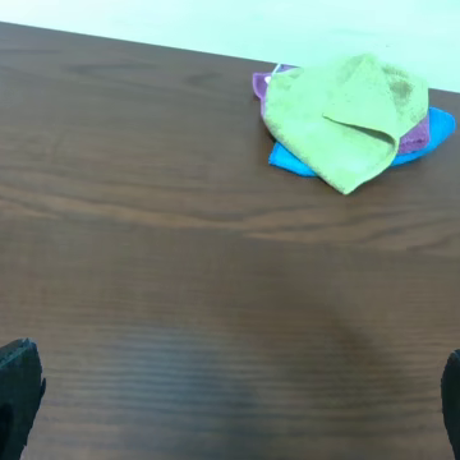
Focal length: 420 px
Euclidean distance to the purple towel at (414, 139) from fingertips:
38 cm
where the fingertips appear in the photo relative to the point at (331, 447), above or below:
above
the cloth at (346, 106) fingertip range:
36 cm
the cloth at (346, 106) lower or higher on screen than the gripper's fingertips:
higher
